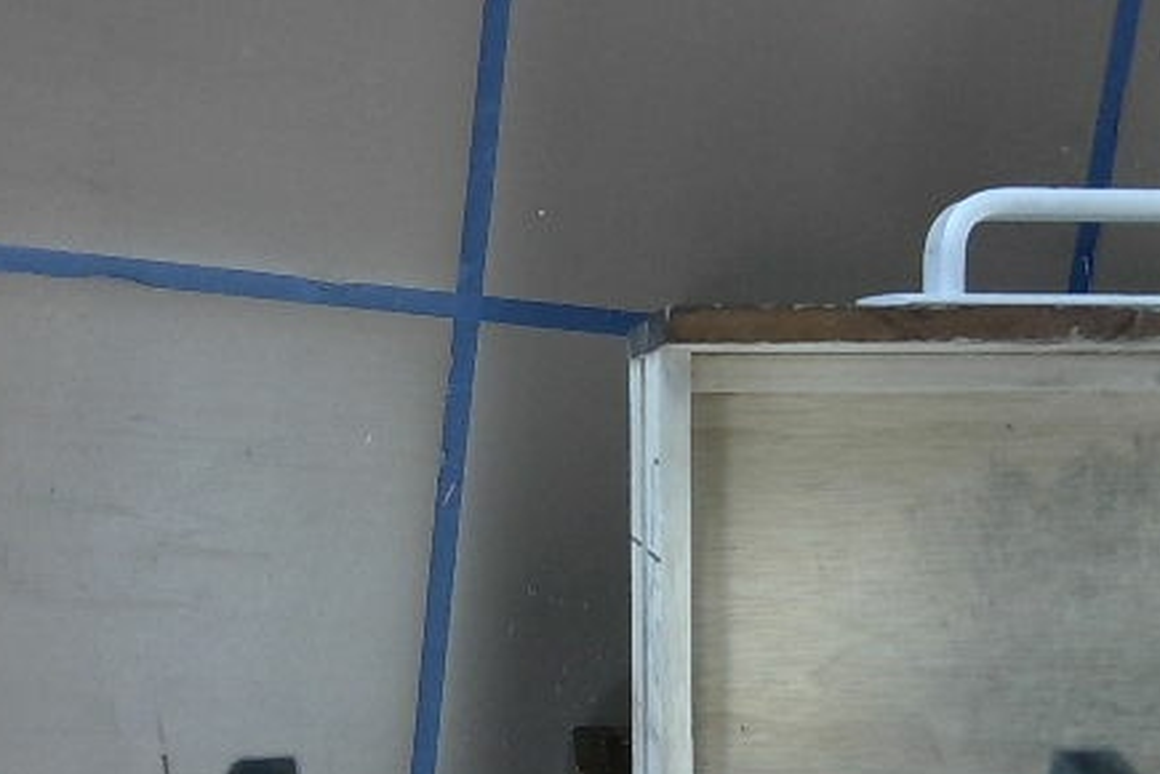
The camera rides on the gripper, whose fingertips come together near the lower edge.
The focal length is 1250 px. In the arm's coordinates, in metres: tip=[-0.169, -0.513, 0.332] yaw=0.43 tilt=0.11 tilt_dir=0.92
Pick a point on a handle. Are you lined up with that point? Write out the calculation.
Handle: at (1004, 201)
Going straight down, the gripper lands at: (552, 432)
Error right in the image ≈ 0.119 m
Error up in the image ≈ 0.080 m
Image right, in the arm's axes = (cos(yaw), sin(yaw)) = (cos(0.43), sin(0.43)) = (0.909, 0.417)
Image up, in the arm's axes = (-sin(yaw), cos(yaw)) = (-0.417, 0.909)
Move = error right * image right + error up * image up = 0.119 * (0.909, 0.417) + 0.080 * (-0.417, 0.909) = (0.075, 0.122) m
New position = tip + move = (-0.169, -0.513) + (0.075, 0.122) = (-0.094, -0.391) m
Distance to move = sqrt(0.075^2 + 0.122^2) = 0.143 m
Lined up (within 0.02 m)? 0.143 >= 0.02, so no
